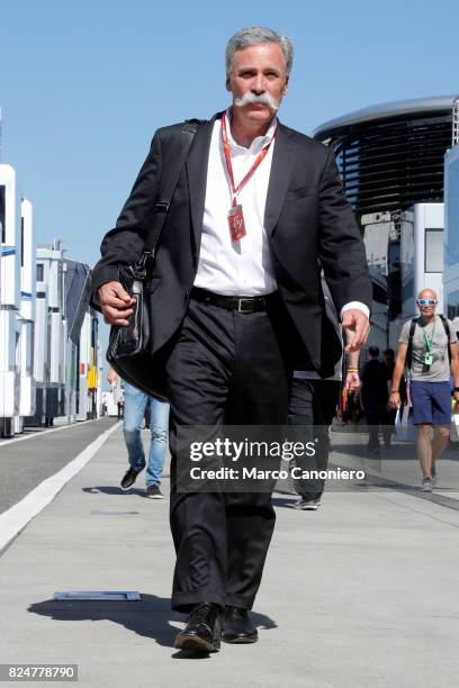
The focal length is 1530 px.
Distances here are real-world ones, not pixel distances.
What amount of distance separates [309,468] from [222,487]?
19.2ft

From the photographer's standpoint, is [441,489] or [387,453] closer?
[441,489]

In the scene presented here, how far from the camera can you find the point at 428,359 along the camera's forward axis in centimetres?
1298

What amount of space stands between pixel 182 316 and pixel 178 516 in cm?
63

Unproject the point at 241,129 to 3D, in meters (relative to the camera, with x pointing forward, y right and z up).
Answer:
(4.97, 0.04, 0.70)

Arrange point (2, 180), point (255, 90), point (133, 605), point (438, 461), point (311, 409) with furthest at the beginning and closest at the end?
point (2, 180)
point (438, 461)
point (311, 409)
point (133, 605)
point (255, 90)

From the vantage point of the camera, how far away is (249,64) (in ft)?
16.0

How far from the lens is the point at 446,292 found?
66.4 ft

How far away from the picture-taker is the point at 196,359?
486 centimetres

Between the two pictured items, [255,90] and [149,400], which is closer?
[255,90]

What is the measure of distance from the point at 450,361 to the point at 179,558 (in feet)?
28.4

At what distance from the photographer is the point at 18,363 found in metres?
29.4

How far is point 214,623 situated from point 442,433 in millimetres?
8457

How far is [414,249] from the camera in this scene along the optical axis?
33.1 metres

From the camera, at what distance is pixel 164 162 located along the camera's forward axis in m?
5.00

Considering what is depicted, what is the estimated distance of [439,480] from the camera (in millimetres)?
14523

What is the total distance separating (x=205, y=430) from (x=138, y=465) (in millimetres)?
7680

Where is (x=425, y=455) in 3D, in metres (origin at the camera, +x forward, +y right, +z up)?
(12.97, 1.67, -0.95)

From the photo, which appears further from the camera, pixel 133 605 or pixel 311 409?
pixel 311 409

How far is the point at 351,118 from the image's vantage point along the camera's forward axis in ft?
175

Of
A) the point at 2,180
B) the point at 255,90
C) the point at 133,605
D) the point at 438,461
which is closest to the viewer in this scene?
the point at 255,90

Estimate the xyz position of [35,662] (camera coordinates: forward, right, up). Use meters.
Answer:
(4.54, -0.58, -0.95)

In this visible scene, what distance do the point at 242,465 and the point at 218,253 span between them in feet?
2.27
